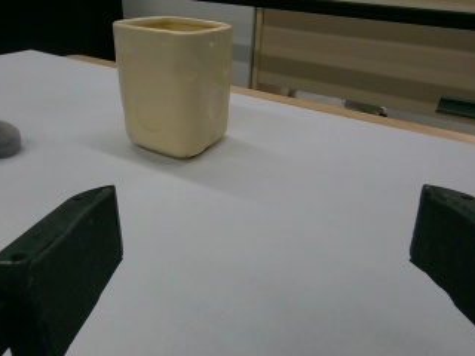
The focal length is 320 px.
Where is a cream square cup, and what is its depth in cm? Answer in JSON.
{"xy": [172, 49], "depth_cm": 23.8}
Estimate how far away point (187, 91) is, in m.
0.26
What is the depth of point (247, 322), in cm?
16.1
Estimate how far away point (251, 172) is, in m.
0.29
